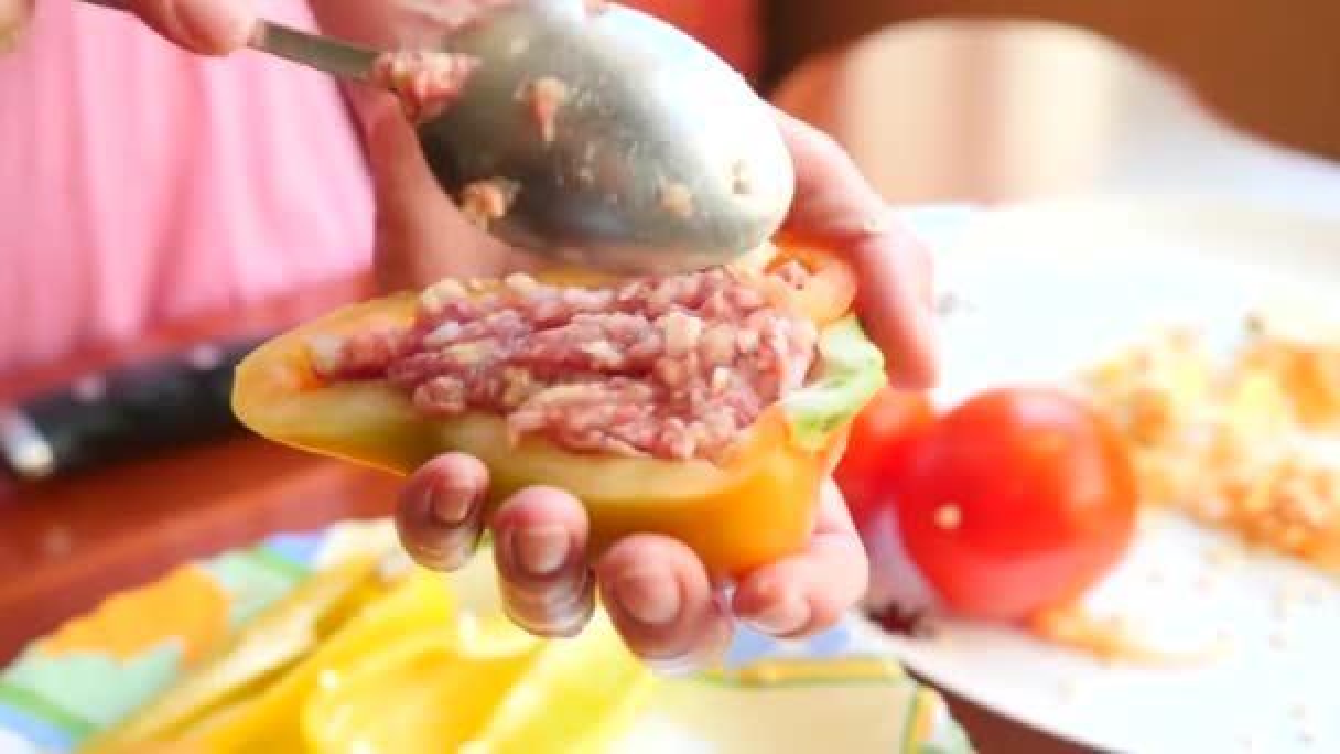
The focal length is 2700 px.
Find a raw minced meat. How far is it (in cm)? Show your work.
Pixel: (598, 358)
Edge pixels: (316, 358), (814, 358)
Size in pixels = 814 - 316 = 498 px
Actual size ≈ 9.1 cm
Distance from the camera = focal length * actual size / size in pixels = 2700 * 9.1 / 498 = 49.3 cm
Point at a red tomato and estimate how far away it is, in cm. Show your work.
Pixel: (1017, 501)
Edge pixels: (920, 569), (1118, 433)
Size in pixels = sqrt((1118 - 920)^2 + (569 - 433)^2) = 240 px
Actual size ≈ 6.4 cm
Distance from the camera = focal length * actual size / size in pixels = 2700 * 6.4 / 240 = 72.0 cm
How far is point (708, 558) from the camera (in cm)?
47.2
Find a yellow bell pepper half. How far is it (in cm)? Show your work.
Pixel: (609, 488)
Edge pixels: (234, 408), (838, 448)
Size in pixels = sqrt((838 - 234)^2 + (448 - 408)^2) = 605 px
Actual size ≈ 10.9 cm
Distance from the camera = focal length * actual size / size in pixels = 2700 * 10.9 / 605 = 48.6 cm
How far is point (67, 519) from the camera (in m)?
0.75
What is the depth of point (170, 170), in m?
0.95
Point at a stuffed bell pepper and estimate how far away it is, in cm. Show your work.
Pixel: (596, 391)
Edge pixels: (239, 378), (865, 400)
Size in pixels = sqrt((865 - 239)^2 + (400 - 378)^2) = 626 px
Actual size ≈ 11.5 cm
Distance from the camera = focal length * actual size / size in pixels = 2700 * 11.5 / 626 = 49.6 cm
